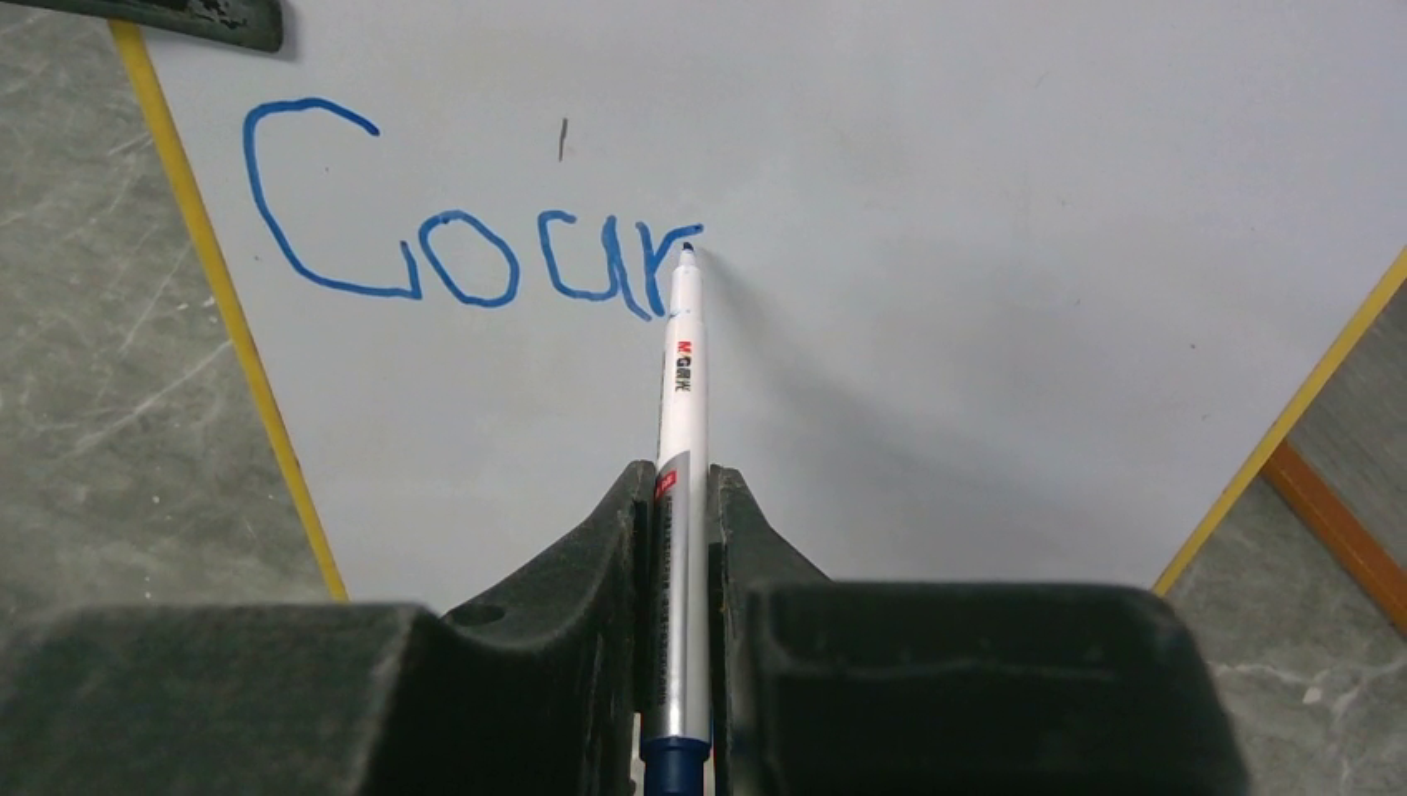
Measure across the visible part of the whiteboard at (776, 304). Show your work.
Physical size ~ 34.1 cm
Opposite edges: (241, 304), (1359, 304)
Size in pixels = 1359 - 241 = 1118 px
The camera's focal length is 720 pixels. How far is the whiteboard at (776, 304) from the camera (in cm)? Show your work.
Distance = focal length * physical size / size in pixels = 720 * 34.1 / 1118 = 22.0 cm
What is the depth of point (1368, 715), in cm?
36.5
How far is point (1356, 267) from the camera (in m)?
0.21
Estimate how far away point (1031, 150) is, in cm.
19.0
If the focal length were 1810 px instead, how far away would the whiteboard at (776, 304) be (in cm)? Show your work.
Distance = focal length * physical size / size in pixels = 1810 * 34.1 / 1118 = 55.2 cm
